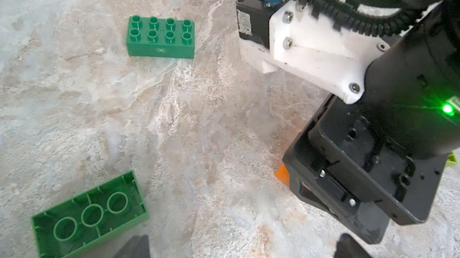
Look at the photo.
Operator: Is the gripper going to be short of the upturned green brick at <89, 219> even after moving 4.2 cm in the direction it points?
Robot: Yep
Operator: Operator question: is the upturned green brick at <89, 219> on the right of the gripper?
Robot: Nope
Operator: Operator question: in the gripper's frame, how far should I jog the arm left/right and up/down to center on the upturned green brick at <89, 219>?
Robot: Left by 10.0 cm and down by 6.3 cm
